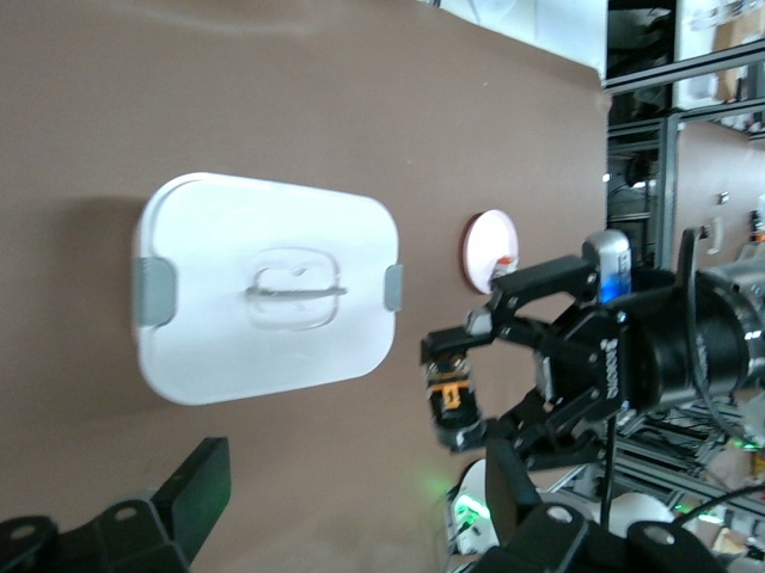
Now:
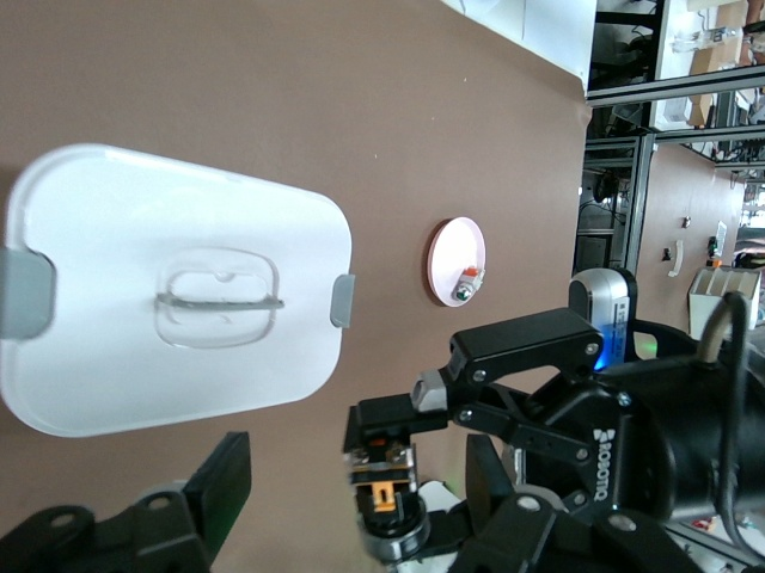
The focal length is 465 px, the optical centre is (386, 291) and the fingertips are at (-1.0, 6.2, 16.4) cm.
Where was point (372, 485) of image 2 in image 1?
[442, 389]
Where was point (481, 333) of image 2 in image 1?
[510, 279]
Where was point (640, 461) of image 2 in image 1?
[637, 361]
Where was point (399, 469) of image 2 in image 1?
[460, 376]
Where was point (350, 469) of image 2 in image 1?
[426, 378]
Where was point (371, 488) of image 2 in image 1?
[441, 392]
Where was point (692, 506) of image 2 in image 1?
[676, 390]
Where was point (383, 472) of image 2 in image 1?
[449, 379]
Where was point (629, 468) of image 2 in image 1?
[630, 370]
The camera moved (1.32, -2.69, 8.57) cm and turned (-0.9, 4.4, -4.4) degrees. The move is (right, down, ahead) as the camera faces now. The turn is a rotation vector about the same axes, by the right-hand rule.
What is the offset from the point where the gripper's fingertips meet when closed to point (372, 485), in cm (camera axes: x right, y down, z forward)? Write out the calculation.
Same point in image 1: (442, 389)
Lens distortion: small
With the camera's turn undone = (442, 389) rotated by (0.9, -4.4, 4.4) degrees = (399, 383)
Shift in y = 383 - 485 = -102 px
Pixels from centre = 383 - 291 = 92 px
Depth = (focal length * move down - pixels from centre * move ahead) / shift = (465 * (-2.69) - 92 * 8.57) / (-102) = (-1250.85 - 788.44) / (-102) = -2039.29 / (-102) = 20.0 cm
Right of the camera = (x - centre x) * depth / focal length = (372 - 386) * 20.0 / 465 = -0.6 cm
Down from the camera = (y - centre y) * depth / focal length = (485 - 291) * 20.0 / 465 = 8.3 cm
Offset = (right, down, depth) - fingertips = (-0.6, 8.3, 20.0) - (-1.0, 6.2, 16.4) = (0.4, 2.1, 3.6) cm
Would closing now pinch that exact spot? no
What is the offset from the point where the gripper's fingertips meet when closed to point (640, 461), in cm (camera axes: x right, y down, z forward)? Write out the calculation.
Same point in image 1: (637, 361)
Lens distortion: small
With the camera's turn undone = (637, 361) rotated by (0.9, -4.4, 4.4) degrees = (587, 368)
Shift in y = 368 - 461 = -93 px
Pixels from centre = 368 - 291 = 77 px
Depth = (focal length * move down - pixels from centre * move ahead) / shift = (465 * (-2.69) - 77 * 8.57) / (-93) = (-1250.85 - 659.89) / (-93) = -1910.74 / (-93) = 20.5 cm
Right of the camera = (x - centre x) * depth / focal length = (640 - 386) * 20.5 / 465 = 11.2 cm
Down from the camera = (y - centre y) * depth / focal length = (461 - 291) * 20.5 / 465 = 7.5 cm
Offset = (right, down, depth) - fingertips = (11.2, 7.5, 20.5) - (-1.0, 6.2, 16.4) = (12.2, 1.3, 4.1) cm
Would closing now pinch that exact spot? no
